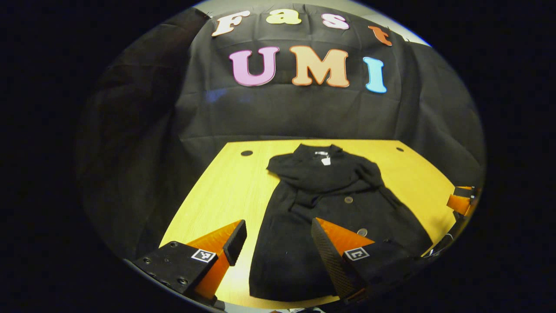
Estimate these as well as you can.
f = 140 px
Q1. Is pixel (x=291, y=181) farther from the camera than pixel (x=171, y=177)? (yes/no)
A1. no

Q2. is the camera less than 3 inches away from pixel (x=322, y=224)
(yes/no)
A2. no

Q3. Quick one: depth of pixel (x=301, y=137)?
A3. 32.4 inches

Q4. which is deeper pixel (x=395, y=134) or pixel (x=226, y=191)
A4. pixel (x=395, y=134)

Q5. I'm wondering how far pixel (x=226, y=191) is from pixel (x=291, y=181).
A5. 7.2 inches

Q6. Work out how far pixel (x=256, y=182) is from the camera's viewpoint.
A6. 15.5 inches

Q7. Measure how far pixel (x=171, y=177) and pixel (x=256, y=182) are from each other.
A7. 24.1 inches

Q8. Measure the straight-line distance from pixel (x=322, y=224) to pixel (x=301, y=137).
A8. 29.4 inches

